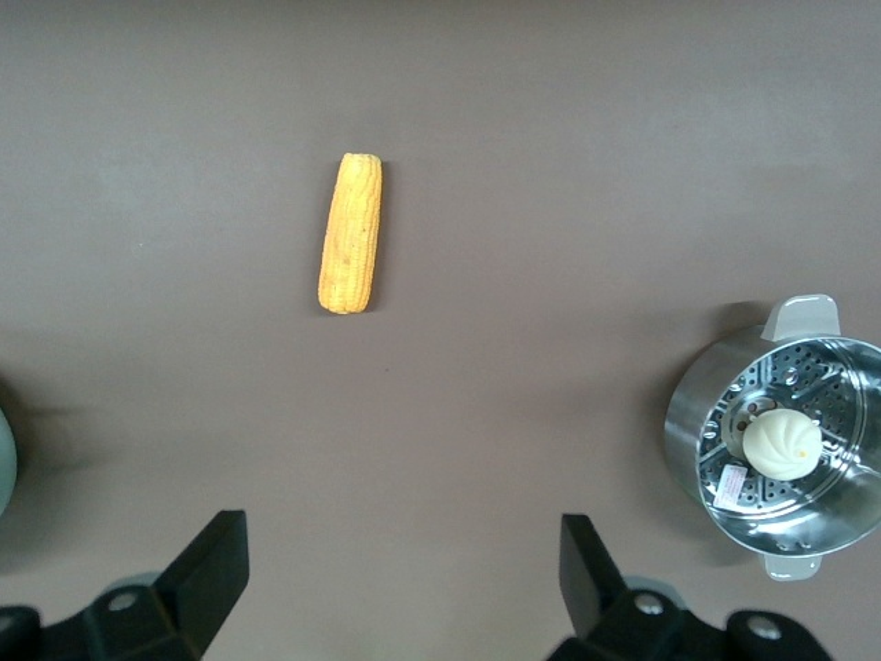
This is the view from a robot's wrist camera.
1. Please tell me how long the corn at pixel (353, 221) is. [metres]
0.152 metres.
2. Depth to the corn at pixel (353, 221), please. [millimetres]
506 millimetres.
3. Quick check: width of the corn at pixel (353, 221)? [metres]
0.047 metres.
